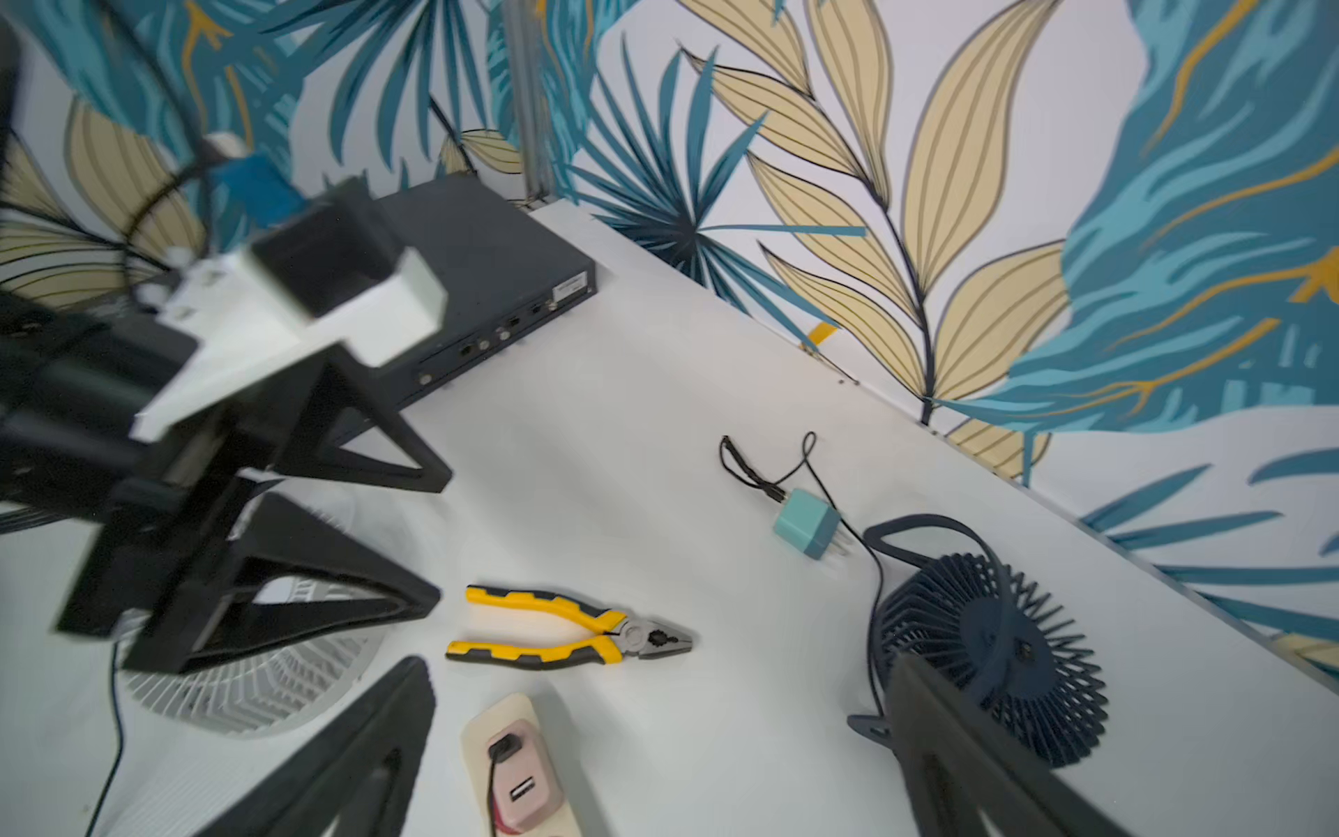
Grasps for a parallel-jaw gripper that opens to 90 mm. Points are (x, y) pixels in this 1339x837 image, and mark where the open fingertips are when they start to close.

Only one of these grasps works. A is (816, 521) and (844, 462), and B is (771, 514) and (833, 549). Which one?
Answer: B

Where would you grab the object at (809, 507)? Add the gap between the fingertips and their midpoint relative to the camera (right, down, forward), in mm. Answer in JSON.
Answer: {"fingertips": [[769, 507], [838, 551]], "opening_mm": 67, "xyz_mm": [130, 98, 422]}

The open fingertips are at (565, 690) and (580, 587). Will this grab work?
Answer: Yes

